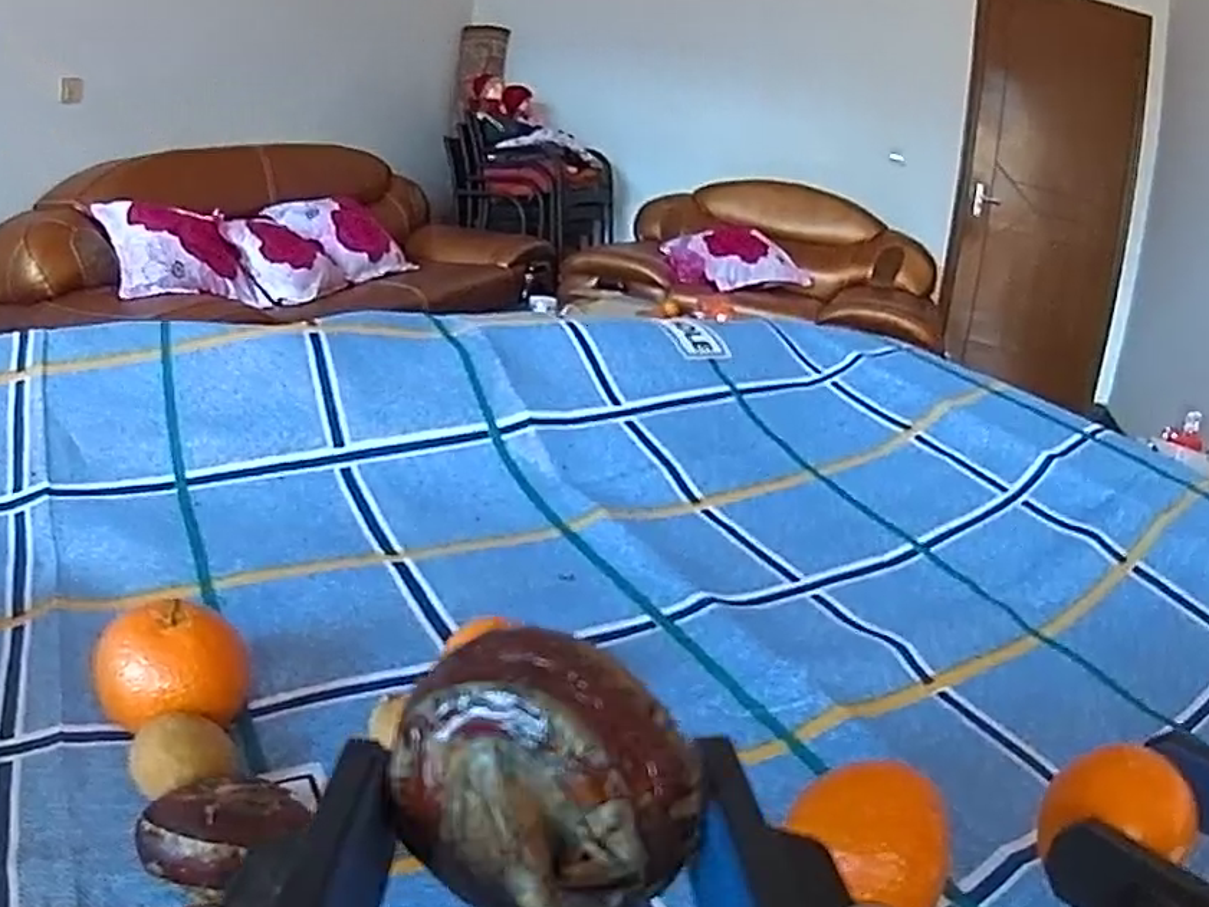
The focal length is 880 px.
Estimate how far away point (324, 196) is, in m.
3.089
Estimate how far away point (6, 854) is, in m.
0.189
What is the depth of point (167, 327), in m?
0.416
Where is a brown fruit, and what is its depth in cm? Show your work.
Pixel: (542, 775)
Edge pixels: (428, 674), (658, 892)
Apparent span = √((658 − 428)² + (892 − 674)²) = 317 px
Real span ≈ 3.8 cm
Distance = focal length × real span ÷ apparent span = 880 × 3.8 ÷ 317 = 10.5 cm
